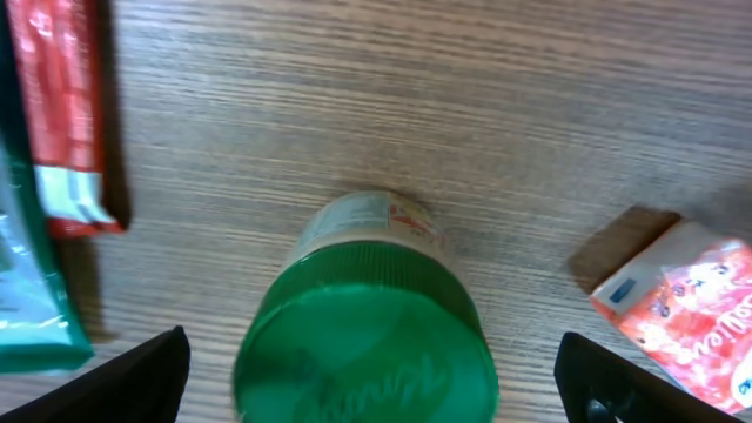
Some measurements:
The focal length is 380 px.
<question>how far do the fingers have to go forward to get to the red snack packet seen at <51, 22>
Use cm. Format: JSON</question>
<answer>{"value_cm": 8.2}</answer>
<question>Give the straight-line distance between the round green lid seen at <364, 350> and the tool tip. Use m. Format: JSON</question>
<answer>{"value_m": 0.012}</answer>
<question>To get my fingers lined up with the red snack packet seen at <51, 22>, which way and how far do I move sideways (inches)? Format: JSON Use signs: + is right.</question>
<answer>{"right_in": -4.7}</answer>
